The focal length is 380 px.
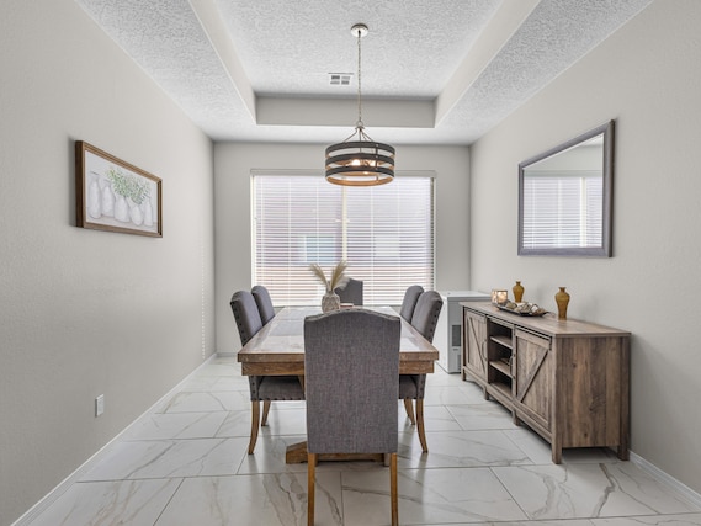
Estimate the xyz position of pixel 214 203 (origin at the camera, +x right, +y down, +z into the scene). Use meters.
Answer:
(-1.68, -0.73, 4.76)

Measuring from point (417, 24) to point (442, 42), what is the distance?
1.18 ft

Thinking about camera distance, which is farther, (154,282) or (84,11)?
(154,282)

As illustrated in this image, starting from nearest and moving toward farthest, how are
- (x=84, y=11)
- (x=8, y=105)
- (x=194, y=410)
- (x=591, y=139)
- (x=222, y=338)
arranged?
(x=8, y=105), (x=84, y=11), (x=591, y=139), (x=194, y=410), (x=222, y=338)

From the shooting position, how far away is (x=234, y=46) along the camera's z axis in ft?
10.2

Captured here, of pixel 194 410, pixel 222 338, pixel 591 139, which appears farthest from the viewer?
pixel 222 338

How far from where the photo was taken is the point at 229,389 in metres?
3.57

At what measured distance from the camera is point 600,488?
2059 mm

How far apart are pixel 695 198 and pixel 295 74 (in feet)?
10.4

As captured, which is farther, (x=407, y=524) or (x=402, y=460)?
(x=402, y=460)

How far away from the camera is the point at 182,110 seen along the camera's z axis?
3.68 metres

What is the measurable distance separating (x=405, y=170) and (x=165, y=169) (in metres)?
2.80

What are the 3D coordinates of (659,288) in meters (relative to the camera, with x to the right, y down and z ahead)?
(1.69, 0.14, 2.11)

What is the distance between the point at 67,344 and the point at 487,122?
13.3ft

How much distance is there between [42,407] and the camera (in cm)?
187

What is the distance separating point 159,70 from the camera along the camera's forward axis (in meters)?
2.89

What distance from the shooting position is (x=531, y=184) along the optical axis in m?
3.41

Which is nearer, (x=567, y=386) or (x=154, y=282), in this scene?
(x=567, y=386)

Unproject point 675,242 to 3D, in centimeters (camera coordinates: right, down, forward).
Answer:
(170, -11, 202)

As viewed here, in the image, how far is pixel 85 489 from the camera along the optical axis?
206cm

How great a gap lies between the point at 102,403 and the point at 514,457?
2557 millimetres

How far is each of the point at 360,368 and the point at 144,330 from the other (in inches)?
79.2

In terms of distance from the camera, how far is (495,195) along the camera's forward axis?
4206 millimetres
